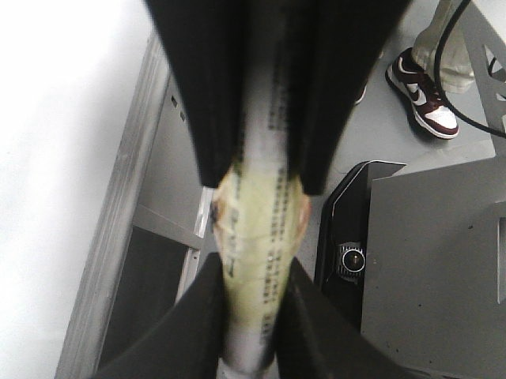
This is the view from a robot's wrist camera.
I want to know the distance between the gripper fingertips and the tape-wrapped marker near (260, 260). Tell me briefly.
The gap from the gripper tips to the tape-wrapped marker near (260, 260) is around 0.028 m.
